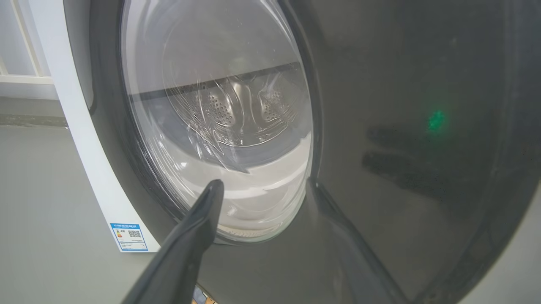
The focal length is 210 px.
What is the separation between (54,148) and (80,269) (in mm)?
684

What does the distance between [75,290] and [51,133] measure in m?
0.905

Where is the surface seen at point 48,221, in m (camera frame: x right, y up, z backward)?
(-0.658, -0.220, -0.587)

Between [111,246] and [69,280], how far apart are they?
109 mm

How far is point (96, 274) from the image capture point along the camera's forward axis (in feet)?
1.597

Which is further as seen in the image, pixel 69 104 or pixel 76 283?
pixel 76 283

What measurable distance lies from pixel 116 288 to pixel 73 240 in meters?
0.214

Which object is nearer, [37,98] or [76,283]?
[76,283]

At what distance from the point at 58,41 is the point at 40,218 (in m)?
0.612

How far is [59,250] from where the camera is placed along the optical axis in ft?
1.712

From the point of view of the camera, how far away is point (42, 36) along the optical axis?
280mm

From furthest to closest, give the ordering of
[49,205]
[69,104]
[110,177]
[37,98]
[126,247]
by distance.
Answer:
1. [37,98]
2. [49,205]
3. [126,247]
4. [110,177]
5. [69,104]

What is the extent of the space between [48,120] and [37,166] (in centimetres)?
32.5

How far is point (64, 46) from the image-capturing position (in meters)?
0.292

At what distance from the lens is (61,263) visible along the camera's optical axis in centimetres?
49.3

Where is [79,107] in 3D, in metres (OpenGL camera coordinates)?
(-0.316, 0.068, -0.335)

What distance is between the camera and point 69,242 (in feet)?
1.779

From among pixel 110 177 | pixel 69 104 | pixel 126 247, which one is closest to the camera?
pixel 69 104

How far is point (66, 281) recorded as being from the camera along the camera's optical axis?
460 mm

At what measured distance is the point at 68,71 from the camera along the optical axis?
309mm

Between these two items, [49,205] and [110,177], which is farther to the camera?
[49,205]

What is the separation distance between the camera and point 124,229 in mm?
481

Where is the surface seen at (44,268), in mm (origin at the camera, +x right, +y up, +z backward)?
(-553, -295, -475)
